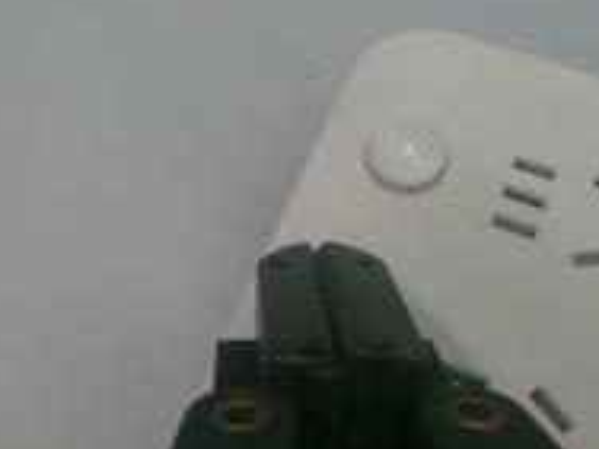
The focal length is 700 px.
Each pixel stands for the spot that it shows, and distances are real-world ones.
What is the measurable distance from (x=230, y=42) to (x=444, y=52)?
2.54 inches

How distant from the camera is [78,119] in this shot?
173 mm

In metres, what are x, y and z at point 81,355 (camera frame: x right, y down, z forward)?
(-0.048, 0.029, 0.147)

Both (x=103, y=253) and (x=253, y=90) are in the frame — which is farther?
(x=253, y=90)

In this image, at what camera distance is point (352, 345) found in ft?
0.25

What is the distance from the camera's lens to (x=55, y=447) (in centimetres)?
13.8

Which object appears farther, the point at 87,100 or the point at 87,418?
the point at 87,100

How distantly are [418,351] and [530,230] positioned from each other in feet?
0.19

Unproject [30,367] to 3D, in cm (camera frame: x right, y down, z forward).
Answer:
(-5.9, 3.1, 14.5)

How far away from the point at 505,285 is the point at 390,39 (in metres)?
0.06

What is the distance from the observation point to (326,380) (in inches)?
2.87

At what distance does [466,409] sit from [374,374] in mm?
10

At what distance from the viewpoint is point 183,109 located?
0.17 meters

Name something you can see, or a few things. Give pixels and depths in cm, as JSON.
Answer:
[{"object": "small round button", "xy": [406, 154], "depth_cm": 13.0}]

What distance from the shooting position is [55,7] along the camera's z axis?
0.619ft

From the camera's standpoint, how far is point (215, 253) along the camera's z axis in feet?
0.52

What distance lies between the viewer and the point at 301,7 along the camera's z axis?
0.623 ft

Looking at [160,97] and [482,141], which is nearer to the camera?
[482,141]
